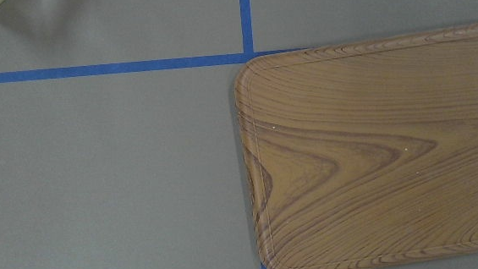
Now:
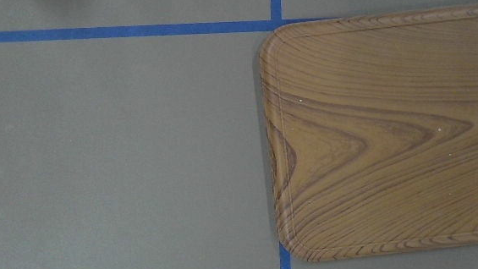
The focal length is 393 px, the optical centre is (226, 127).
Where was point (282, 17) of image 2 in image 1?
[254, 50]
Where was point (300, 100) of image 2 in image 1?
[274, 127]
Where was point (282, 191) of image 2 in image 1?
[260, 214]
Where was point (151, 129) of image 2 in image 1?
[135, 160]
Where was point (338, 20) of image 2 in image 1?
[306, 51]
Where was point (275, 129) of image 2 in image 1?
[251, 155]
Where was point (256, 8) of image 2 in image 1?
[230, 42]
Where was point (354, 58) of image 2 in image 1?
[321, 86]
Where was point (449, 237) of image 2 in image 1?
[421, 251]
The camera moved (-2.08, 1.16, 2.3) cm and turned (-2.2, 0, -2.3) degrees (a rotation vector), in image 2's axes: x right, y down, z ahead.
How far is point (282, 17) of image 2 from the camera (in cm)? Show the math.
Same point in image 1: (254, 50)
Lens distortion: small
Corrected for the turn = (254, 50) rotated by (2.2, 0, 2.3) degrees = (258, 35)
Shift in x = 258 - 282 = -24 px
Pixels from centre = 258 - 226 = 32 px
Depth = (focal length * move right - pixels from centre * move ahead) / shift = (393 * (-2.08) - 32 * 2.3) / (-24) = (-817.44 - 73.6) / (-24) = -891.04 / (-24) = 37.1 cm
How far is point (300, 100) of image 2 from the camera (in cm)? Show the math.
Same point in image 1: (274, 127)
Lens distortion: small
Corrected for the turn = (274, 127) rotated by (2.2, 0, 2.3) degrees = (274, 114)
Shift in x = 274 - 300 = -26 px
Pixels from centre = 274 - 226 = 48 px
Depth = (focal length * move right - pixels from centre * move ahead) / shift = (393 * (-2.08) - 48 * 2.3) / (-26) = (-817.44 - 110.4) / (-26) = -927.84 / (-26) = 35.7 cm
